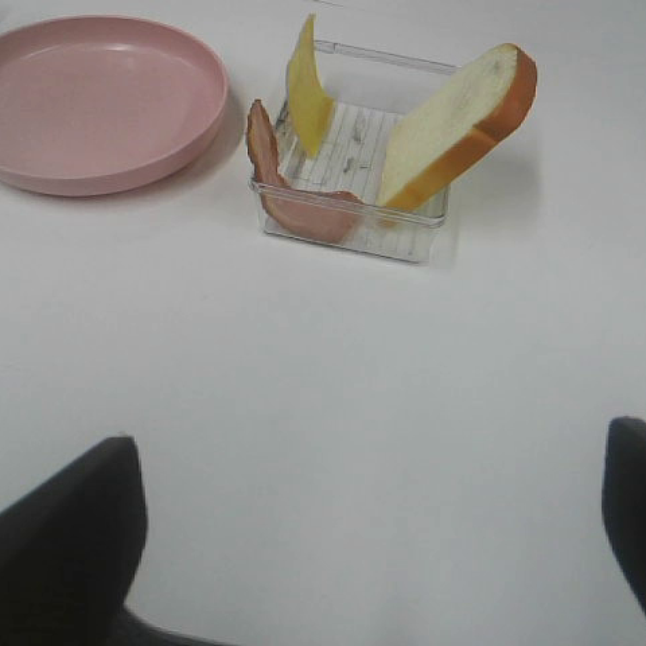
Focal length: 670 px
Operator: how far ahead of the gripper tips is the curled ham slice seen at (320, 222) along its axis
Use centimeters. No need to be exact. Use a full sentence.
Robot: Looking down the gripper's axis, the fingertips are behind the curled ham slice seen at (320, 222) by 35cm.
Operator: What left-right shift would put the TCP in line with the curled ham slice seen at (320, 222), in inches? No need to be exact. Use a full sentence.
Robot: To line the gripper up with the curled ham slice seen at (320, 222), it needs to move 1in left.
